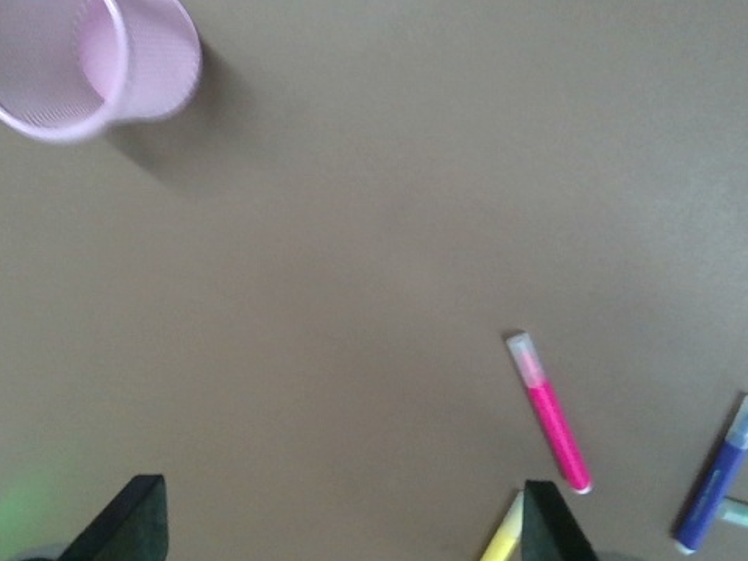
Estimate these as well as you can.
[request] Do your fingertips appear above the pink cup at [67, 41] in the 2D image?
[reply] no
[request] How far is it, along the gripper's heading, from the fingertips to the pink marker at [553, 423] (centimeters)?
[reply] 25.6
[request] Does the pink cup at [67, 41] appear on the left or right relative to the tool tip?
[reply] left
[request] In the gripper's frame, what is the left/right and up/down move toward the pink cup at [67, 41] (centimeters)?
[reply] left by 18.1 / up by 19.4
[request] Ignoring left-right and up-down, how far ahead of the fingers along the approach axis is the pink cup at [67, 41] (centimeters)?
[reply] 21.7
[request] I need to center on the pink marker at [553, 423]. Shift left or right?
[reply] right
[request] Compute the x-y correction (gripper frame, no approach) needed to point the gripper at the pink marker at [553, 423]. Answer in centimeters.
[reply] right by 13.0 / down by 5.5
